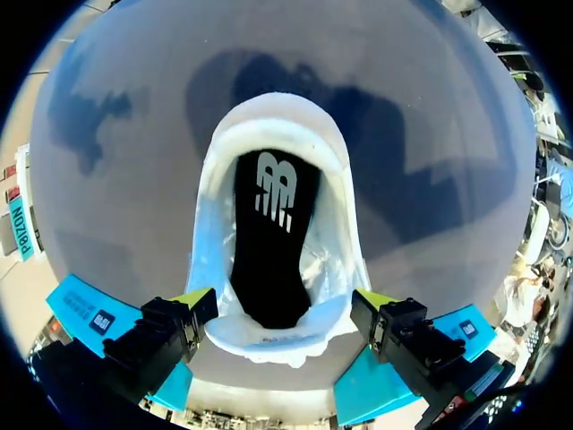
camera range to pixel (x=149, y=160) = 16.3 centimetres
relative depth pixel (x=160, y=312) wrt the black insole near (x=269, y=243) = -8.7 centimetres
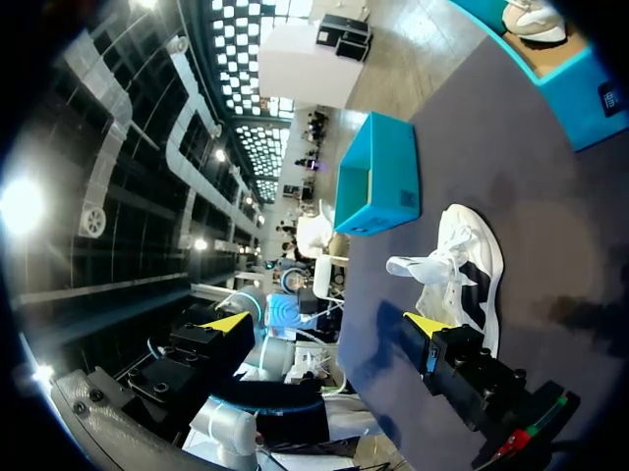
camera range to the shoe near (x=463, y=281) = 23.8 centimetres
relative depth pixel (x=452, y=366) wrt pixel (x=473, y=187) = -25.5 centimetres
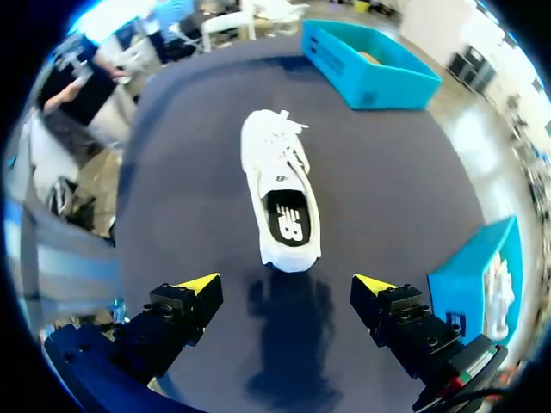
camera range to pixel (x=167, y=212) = 30.2 centimetres
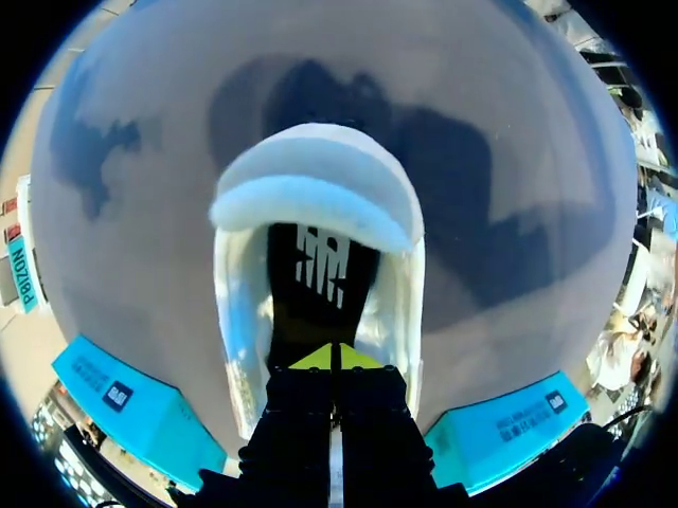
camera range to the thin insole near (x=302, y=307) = 13.0 centimetres
